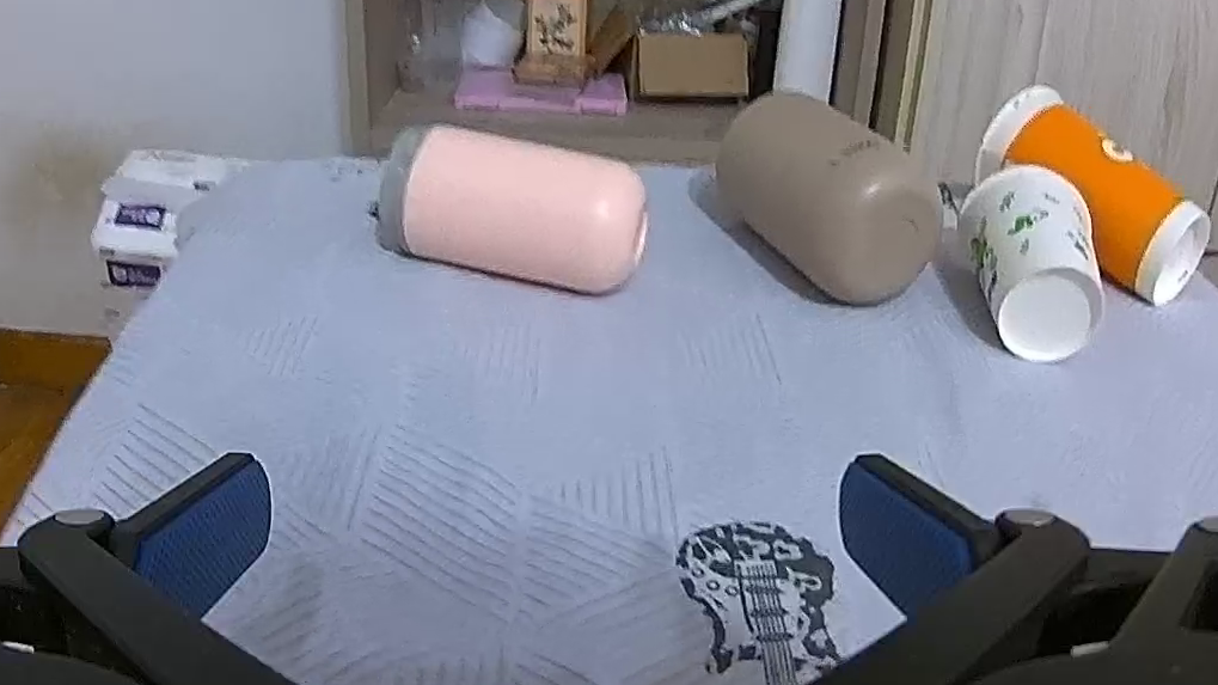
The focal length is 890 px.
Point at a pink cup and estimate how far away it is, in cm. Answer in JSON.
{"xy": [515, 224], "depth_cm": 39.0}
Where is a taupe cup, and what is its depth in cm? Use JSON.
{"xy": [827, 213], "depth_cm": 38.1}
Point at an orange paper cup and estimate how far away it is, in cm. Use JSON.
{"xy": [1103, 209], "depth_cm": 42.0}
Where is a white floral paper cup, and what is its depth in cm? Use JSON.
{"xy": [1029, 282], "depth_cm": 34.9}
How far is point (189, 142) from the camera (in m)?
1.226
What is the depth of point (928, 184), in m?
0.380
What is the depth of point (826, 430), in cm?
32.0
